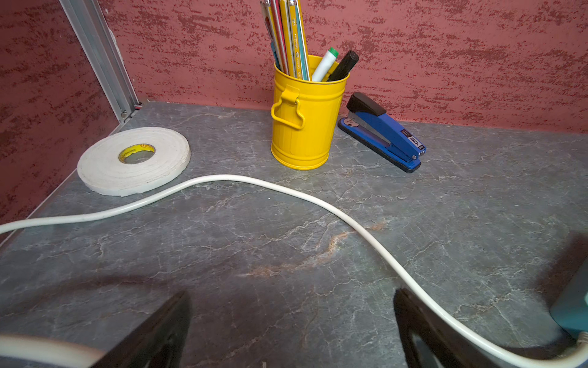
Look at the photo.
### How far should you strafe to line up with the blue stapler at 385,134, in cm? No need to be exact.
right 15

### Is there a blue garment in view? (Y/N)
N

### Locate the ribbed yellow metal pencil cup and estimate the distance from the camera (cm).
306,127, 25 cm

